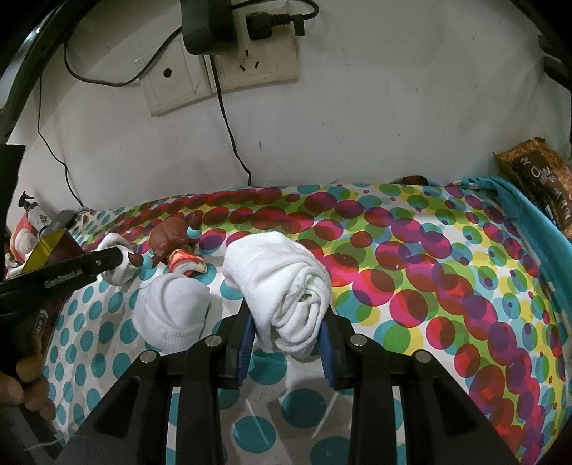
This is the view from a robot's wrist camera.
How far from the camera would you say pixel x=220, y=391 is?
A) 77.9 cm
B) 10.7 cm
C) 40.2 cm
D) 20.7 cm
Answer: B
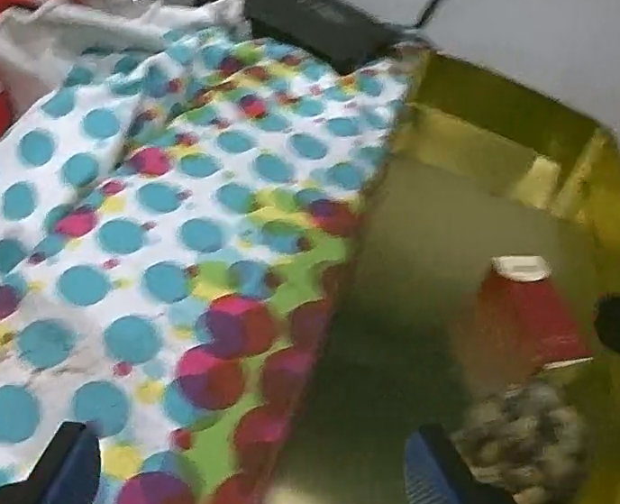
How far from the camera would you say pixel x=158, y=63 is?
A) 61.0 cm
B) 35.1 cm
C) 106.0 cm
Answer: B
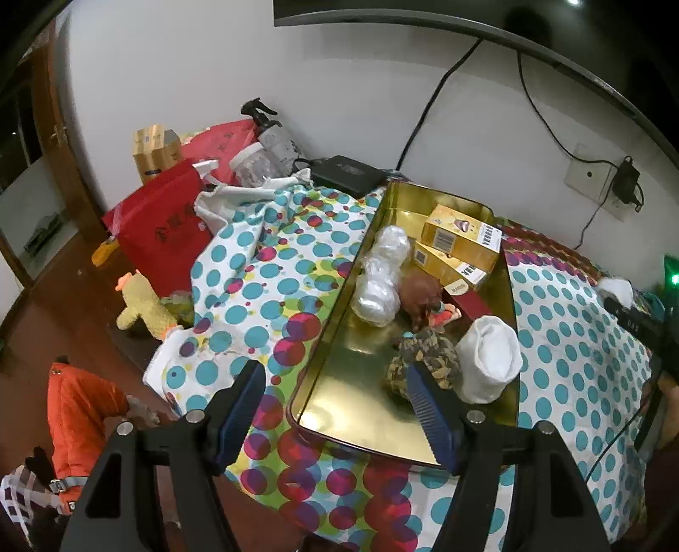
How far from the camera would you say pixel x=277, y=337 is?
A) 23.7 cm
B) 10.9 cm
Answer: A
